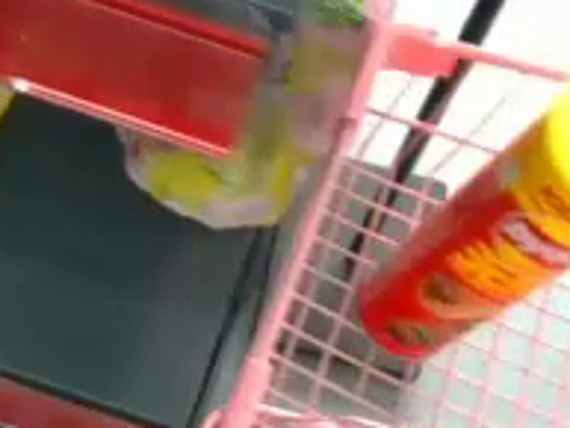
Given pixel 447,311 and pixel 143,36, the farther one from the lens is pixel 447,311.
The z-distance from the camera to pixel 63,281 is 67.8 centimeters.
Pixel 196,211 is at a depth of 70.4 centimeters.
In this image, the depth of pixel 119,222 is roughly 70.9 centimeters.
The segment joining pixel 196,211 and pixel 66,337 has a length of 13.1 centimeters.
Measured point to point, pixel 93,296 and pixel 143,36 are 42.2 centimeters apart.
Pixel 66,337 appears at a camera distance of 65.8 centimeters.
